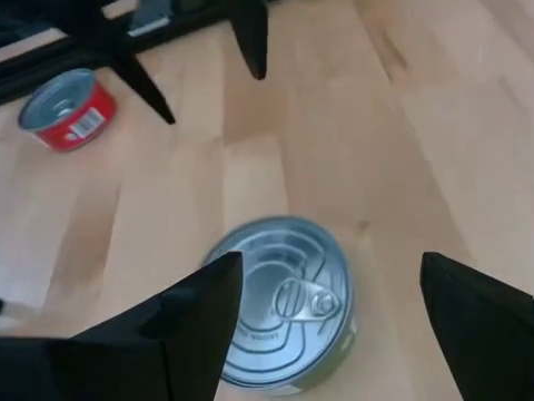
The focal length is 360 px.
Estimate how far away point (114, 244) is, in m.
0.267
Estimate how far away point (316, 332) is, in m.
0.158
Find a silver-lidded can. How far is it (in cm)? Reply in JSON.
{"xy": [284, 301], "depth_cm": 17.1}
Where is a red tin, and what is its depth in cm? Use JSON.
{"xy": [67, 108], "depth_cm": 34.1}
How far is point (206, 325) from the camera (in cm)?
7.0
